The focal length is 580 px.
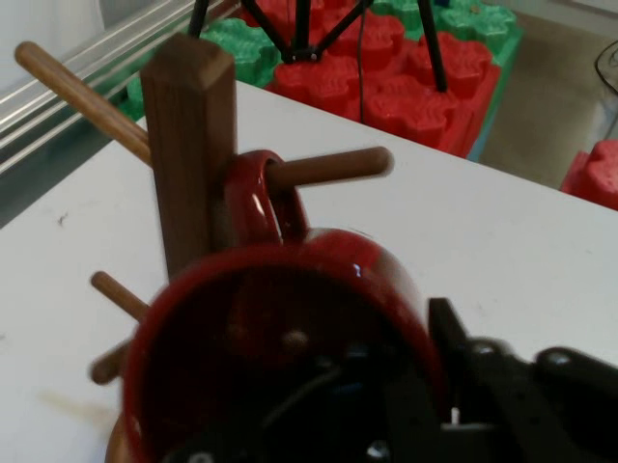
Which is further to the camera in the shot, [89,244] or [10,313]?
[89,244]

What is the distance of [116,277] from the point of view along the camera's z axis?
0.522 metres

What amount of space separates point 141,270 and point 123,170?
0.144 meters

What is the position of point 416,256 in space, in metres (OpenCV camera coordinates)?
(0.103, 0.024, 0.561)

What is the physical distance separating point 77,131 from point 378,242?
0.469m

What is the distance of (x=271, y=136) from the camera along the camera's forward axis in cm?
67.9

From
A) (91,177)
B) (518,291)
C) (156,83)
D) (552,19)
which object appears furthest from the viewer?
(552,19)

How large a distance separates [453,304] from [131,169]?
35.8 cm

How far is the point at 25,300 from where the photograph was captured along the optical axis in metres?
0.497

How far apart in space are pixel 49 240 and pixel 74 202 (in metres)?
0.054

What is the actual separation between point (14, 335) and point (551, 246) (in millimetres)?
492

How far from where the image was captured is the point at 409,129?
792mm

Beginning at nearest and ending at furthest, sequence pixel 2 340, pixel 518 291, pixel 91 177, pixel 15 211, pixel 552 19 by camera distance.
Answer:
pixel 2 340 < pixel 518 291 < pixel 91 177 < pixel 15 211 < pixel 552 19

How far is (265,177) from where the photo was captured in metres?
0.188

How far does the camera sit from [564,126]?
168.6 centimetres

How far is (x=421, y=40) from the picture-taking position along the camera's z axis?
3.186 ft

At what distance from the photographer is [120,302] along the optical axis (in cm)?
29.3

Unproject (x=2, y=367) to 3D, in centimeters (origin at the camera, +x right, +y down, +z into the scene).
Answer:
(-23.6, 10.6, 45.2)

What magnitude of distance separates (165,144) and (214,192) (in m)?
0.023

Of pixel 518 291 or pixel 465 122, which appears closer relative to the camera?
pixel 518 291

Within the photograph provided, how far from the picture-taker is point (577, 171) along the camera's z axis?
789 millimetres

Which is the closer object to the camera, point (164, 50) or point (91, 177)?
point (164, 50)

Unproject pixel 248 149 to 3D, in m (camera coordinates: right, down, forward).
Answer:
(-0.069, -0.092, 0.659)
